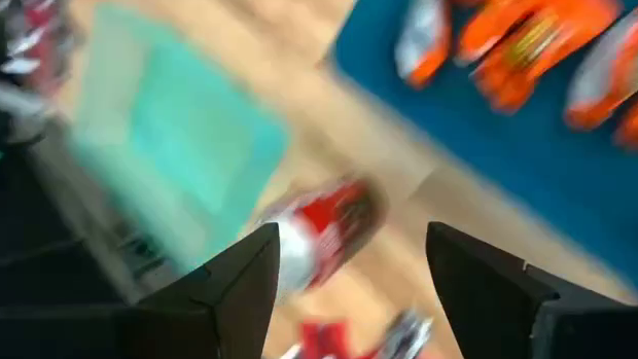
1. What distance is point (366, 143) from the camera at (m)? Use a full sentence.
In camera coordinates, point (366, 143) has a depth of 0.303 m.
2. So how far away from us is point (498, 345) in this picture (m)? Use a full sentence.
Measured from the camera, point (498, 345) is 0.069 m away.
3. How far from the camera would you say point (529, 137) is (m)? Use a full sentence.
Seen from the camera, point (529, 137) lies at a depth of 0.238 m.
